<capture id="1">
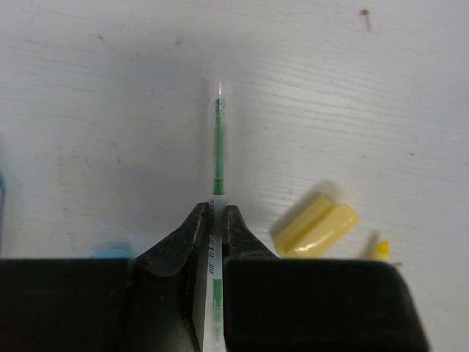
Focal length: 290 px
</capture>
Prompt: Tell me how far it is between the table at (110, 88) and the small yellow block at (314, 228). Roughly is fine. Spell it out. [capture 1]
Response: twelve centimetres

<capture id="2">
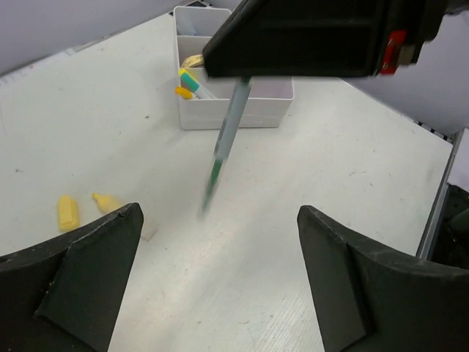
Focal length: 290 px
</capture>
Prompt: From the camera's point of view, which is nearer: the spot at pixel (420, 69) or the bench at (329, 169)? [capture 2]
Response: the bench at (329, 169)

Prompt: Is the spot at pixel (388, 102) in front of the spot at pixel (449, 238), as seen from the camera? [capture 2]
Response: no

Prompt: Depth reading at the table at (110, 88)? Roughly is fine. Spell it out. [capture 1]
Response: fourteen centimetres

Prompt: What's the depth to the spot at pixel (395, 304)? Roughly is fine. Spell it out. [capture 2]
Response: six centimetres

